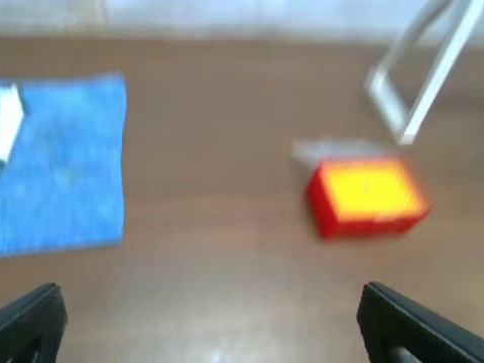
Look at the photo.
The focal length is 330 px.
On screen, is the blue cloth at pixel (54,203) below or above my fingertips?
above

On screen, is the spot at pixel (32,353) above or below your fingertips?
below

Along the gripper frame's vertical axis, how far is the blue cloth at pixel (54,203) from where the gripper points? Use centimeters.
14.0 centimeters down

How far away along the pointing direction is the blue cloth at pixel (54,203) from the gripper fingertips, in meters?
0.286 meters

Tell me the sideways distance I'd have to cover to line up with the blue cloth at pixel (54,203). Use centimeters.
21.4 centimeters left

